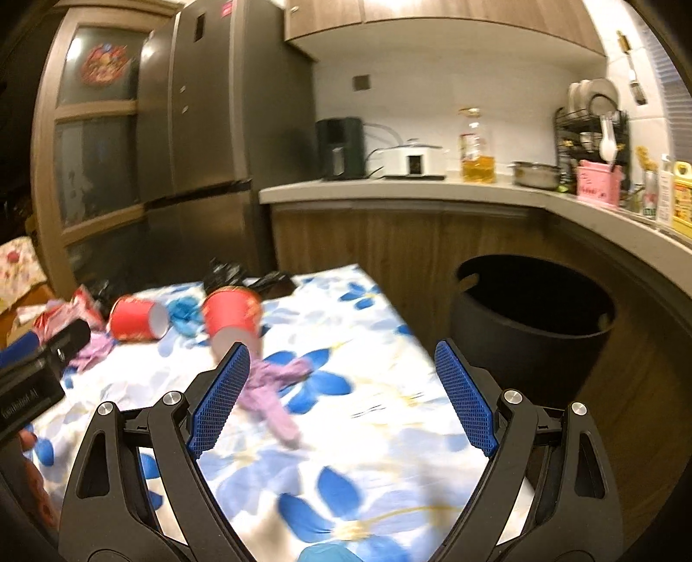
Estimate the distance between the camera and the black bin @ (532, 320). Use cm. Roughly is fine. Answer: Around 34 cm
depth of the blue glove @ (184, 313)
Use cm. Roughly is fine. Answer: Around 35 cm
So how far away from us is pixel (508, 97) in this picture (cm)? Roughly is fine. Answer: Around 91 cm
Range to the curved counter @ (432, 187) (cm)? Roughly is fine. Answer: Around 73 cm
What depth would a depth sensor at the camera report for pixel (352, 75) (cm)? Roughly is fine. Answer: Around 113 cm
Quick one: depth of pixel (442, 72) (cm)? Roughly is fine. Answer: Around 98 cm
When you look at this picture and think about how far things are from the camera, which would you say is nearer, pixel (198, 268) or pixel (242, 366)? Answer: Pixel (242, 366)
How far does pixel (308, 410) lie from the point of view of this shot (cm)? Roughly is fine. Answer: Around 21 cm
